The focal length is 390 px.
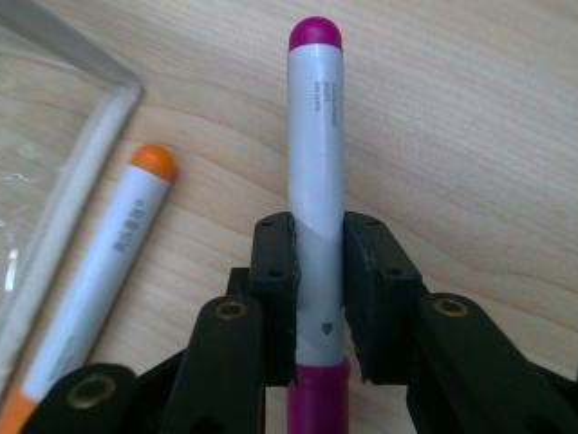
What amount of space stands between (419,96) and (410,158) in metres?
0.022

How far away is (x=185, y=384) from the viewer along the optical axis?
54mm

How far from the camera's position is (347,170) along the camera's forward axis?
135mm

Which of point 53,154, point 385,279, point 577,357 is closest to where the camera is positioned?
point 385,279

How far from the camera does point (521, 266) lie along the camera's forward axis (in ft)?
0.417

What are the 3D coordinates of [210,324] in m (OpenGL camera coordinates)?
(-0.014, -0.018, -0.067)

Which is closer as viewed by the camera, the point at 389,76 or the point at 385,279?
the point at 385,279

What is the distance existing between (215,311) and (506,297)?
10.0 cm

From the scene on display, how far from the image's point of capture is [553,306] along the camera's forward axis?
12.5 centimetres

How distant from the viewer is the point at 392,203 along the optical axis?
0.133 m

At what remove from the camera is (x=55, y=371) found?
123mm

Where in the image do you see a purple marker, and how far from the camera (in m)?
(315, 143), 0.095 m

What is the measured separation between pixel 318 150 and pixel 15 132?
0.125 metres

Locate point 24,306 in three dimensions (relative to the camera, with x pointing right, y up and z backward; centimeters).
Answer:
(-9.2, -3.1, -13.3)

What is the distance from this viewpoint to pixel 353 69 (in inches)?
5.49

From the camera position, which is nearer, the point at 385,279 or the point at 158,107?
the point at 385,279

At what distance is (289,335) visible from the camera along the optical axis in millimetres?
77

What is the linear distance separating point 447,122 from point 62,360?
0.149 metres
